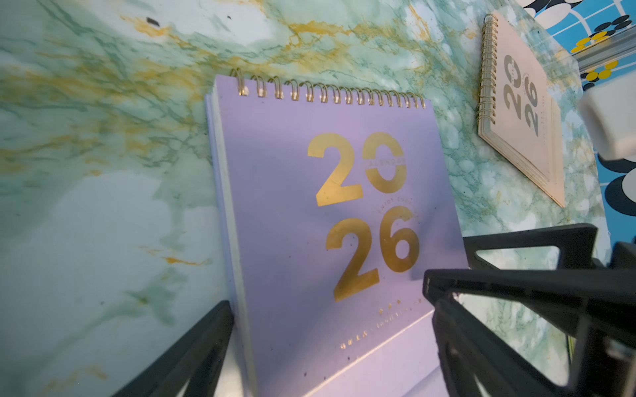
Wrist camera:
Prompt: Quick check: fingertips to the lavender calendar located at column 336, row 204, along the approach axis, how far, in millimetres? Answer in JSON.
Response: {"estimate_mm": 40}

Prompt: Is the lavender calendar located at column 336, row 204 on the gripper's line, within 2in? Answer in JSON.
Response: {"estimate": true}

